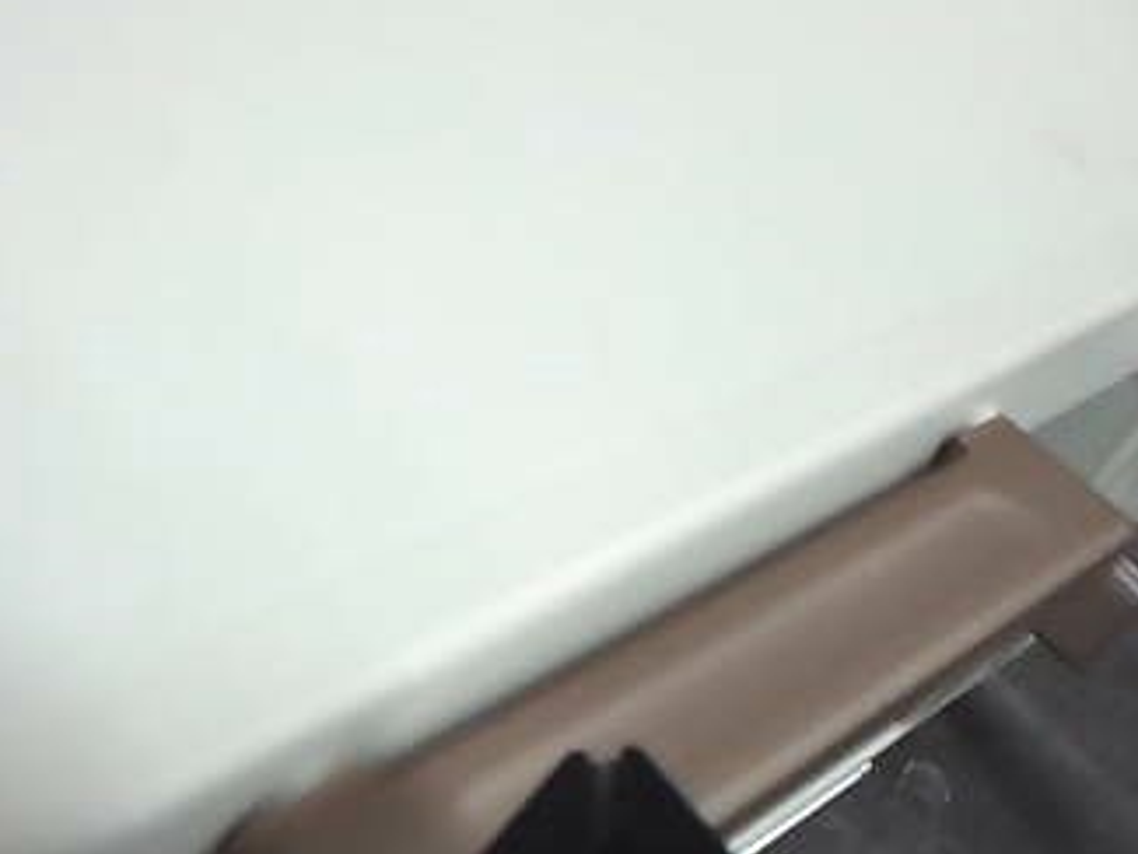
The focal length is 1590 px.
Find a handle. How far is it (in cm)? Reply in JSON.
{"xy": [758, 673], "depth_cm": 19.3}
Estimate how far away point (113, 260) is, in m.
0.191
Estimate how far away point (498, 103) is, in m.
0.236
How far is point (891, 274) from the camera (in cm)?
23.4
